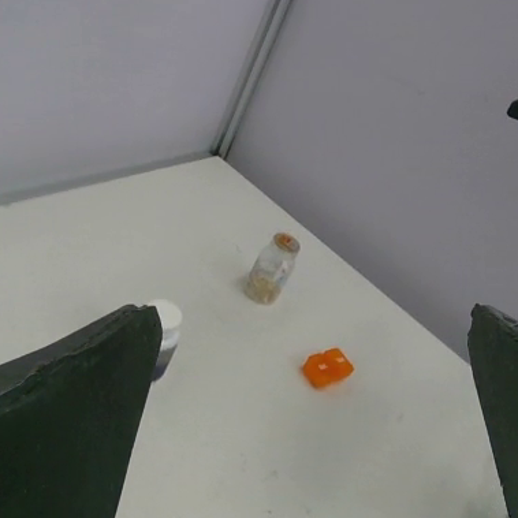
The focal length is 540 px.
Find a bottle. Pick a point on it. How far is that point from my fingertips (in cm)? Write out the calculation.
Where the fingertips would meet: pixel (309, 315), depth ≈ 14.9 cm
Bottle: pixel (274, 265), depth ≈ 70.5 cm
Ahead = object depth - fingertip depth = 70.5 - 14.9 = 55.6 cm
Right of the fingertips ≈ -4.7 cm
Down from the fingertips ≈ 0.3 cm
Straight-line distance = √(ahead² + right² + down²) = √(55.6² + (-4.7)² + 0.3²) = 55.8 cm
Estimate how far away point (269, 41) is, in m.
0.903
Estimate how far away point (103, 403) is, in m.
0.112
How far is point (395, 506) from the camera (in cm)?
58.3
